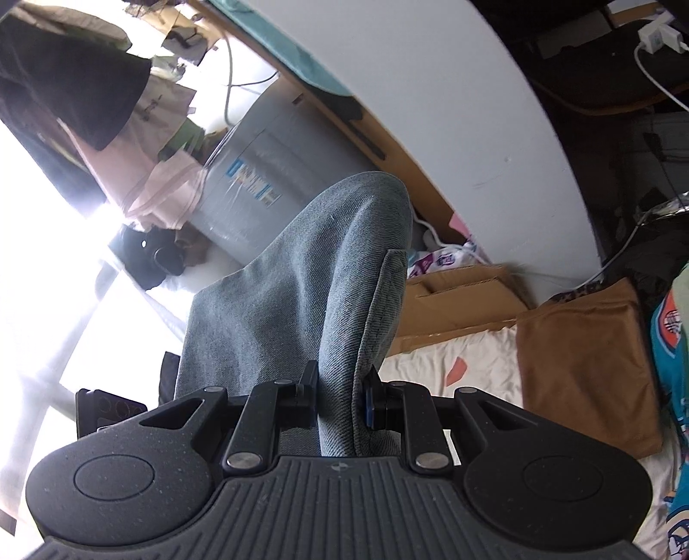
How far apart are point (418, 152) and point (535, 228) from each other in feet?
0.84

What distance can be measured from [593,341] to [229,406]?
0.60m

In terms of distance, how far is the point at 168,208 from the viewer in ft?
2.59

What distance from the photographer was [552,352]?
0.49 m

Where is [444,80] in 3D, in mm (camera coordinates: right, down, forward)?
(136, -305, 359)

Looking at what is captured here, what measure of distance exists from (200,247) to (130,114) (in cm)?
55.8

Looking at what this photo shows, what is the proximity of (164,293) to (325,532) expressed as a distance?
128.7 centimetres

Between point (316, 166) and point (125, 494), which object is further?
point (316, 166)

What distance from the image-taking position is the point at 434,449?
60 millimetres

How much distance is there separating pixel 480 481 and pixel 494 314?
0.76m

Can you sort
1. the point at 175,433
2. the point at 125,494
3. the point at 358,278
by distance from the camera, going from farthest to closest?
the point at 358,278, the point at 175,433, the point at 125,494

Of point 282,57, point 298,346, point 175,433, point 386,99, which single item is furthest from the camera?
point 282,57

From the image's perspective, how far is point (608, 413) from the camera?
1.154ft

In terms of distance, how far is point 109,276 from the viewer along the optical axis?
99.7 cm

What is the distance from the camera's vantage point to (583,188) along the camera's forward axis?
2.020 feet

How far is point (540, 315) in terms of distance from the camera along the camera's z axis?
1.798 ft

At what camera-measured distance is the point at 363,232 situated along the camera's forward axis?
4.99 inches

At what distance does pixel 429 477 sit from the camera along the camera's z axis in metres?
0.05

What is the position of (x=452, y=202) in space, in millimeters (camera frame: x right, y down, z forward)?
(186, -167, 529)

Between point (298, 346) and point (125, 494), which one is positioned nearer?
point (125, 494)

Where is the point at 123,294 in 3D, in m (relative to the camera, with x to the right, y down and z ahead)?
(-0.872, -0.010, 1.027)

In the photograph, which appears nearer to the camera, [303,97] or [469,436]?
[469,436]

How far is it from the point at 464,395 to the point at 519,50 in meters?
0.86
